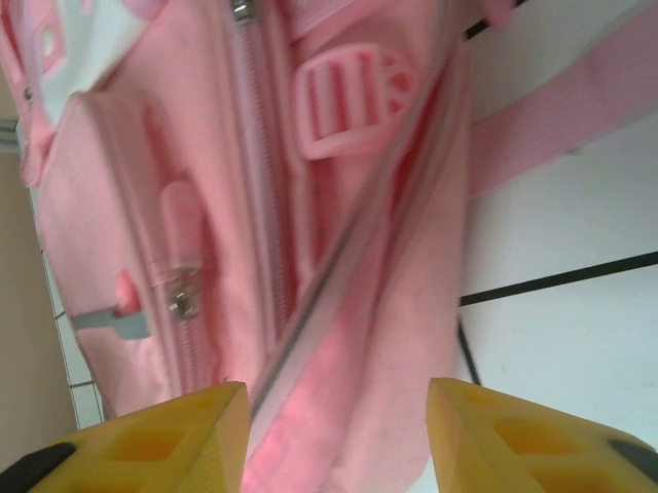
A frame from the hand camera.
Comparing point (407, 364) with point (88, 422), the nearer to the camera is point (407, 364).
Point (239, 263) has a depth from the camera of 13.7 cm.
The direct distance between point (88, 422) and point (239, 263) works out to 54.5 cm.
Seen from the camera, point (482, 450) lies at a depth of 6.1 cm.
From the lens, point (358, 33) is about 12.7 cm away.
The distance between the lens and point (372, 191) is 12.0 cm.
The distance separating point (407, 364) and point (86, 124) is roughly 14.3 cm.
